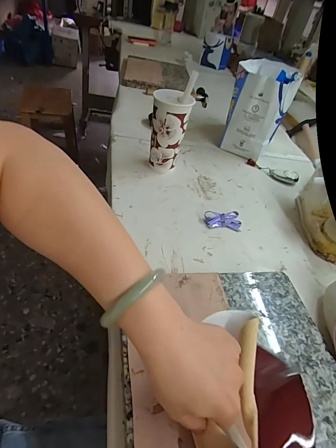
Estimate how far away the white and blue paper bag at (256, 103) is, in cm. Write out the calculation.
Endpoints: (273, 60), (248, 159)
True size: about 29.1 cm
Size in the image = sqrt((273 - 248)^2 + (159 - 60)^2) = 102 px
Focal length: about 280 px
Depth = focal length * true size / size in the image = 280 * 29.1 / 102 = 79.9 cm
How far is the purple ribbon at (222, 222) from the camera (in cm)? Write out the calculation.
Endpoints: (204, 218), (241, 222)
True size: about 7.7 cm
Size in the image = sqrt((241 - 204)^2 + (222 - 218)^2) = 37 px
Depth = focal length * true size / size in the image = 280 * 7.7 / 37 = 58.3 cm
